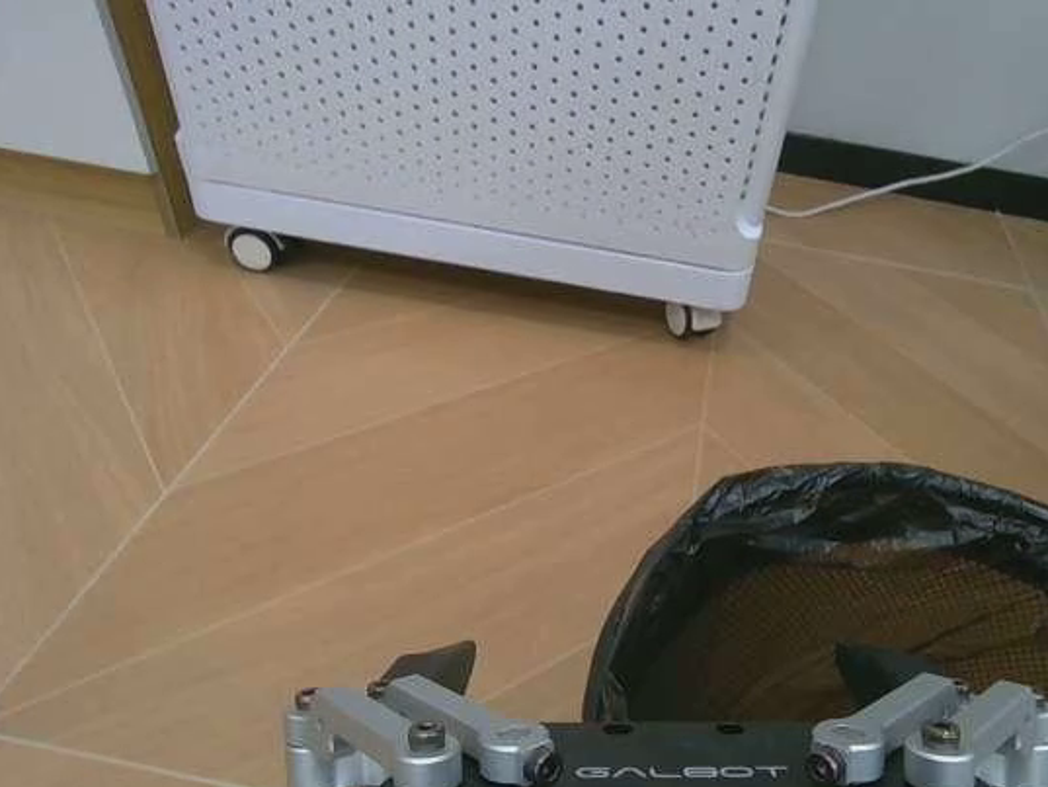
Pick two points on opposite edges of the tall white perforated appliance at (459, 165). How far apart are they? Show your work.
True span: about 56.1 cm
Opposite edges: (184, 165), (775, 165)
Span in the image = 775 - 184 = 591 px
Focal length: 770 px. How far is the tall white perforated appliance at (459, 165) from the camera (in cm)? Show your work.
Distance = focal length * true span / span in the image = 770 * 56.1 / 591 = 73.1 cm
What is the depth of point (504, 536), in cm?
59.6
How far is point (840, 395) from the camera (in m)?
0.780
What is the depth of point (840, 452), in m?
0.715
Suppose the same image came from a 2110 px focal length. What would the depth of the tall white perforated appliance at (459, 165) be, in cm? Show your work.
Distance = focal length * true span / span in the image = 2110 * 56.1 / 591 = 200.3 cm
